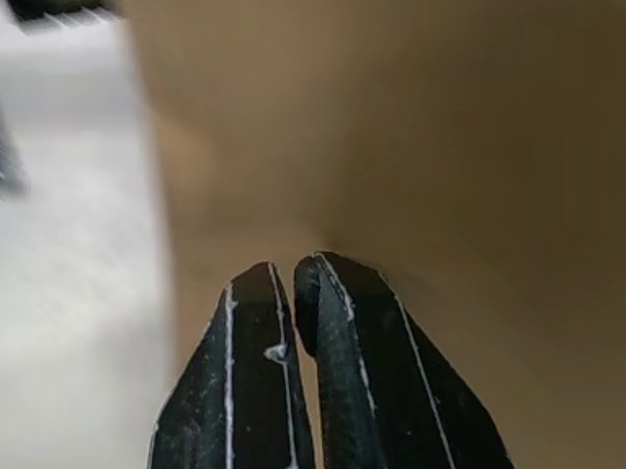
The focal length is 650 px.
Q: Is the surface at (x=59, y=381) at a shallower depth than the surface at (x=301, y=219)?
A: No
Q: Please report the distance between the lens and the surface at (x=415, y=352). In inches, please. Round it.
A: 3 in
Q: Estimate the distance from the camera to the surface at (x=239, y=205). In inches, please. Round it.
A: 4 in
